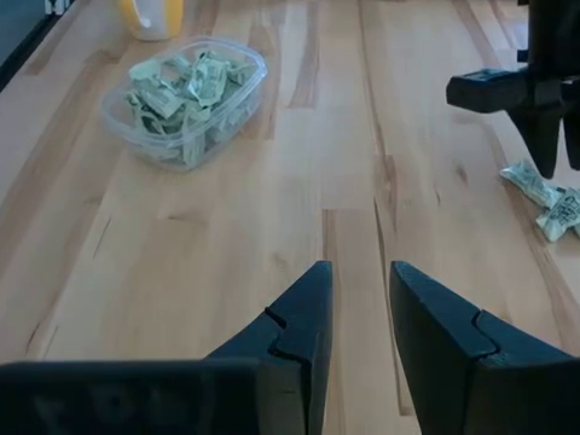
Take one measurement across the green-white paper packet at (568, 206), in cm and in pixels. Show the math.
Physical span ≈ 2.6 cm
Edge pixels: (562, 196), (578, 223)
Apparent span = √((578 − 562)² + (223 − 196)²) = 31 px
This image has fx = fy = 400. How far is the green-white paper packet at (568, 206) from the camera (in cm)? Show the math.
Distance = focal length × physical span / apparent span = 400 × 2.6 / 31 = 33.5 cm
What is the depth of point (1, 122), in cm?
36.1
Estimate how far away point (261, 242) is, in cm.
29.9
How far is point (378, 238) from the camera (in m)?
0.306
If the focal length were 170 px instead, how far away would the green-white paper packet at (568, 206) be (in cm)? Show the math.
Distance = focal length × physical span / apparent span = 170 × 2.6 / 31 = 14.3 cm
